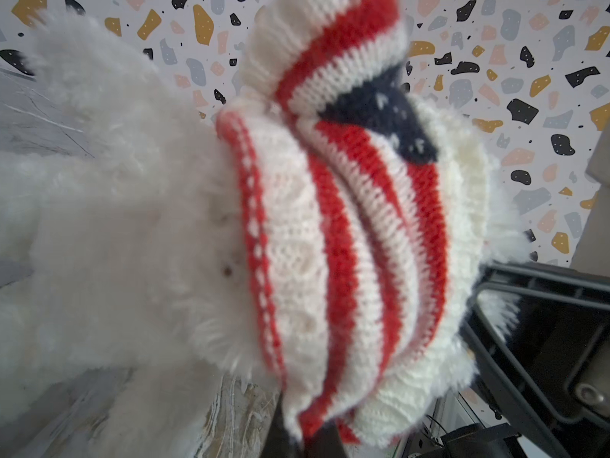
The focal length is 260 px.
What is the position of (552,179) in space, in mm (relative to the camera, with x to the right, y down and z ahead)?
(508, -93, 541)

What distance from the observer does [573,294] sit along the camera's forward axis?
89 millimetres

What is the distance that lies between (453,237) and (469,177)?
1.8 centimetres

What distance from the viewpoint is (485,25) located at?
594 millimetres

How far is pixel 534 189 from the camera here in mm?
554

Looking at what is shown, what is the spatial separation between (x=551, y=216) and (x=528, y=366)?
2.003 feet

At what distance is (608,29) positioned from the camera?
1.661 feet

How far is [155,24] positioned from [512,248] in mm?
619

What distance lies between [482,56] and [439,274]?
2.446 ft

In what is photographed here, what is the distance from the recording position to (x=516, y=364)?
88mm

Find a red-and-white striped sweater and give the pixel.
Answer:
(335,245)

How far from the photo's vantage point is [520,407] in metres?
0.089

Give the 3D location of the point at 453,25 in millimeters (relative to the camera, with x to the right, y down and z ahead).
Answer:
(342, -438, 622)

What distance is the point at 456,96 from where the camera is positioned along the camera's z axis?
2.045 feet

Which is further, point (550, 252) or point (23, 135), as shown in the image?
point (550, 252)

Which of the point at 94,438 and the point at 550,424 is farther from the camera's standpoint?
the point at 94,438

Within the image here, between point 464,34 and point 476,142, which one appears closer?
point 476,142

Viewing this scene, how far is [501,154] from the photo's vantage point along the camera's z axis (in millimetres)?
582
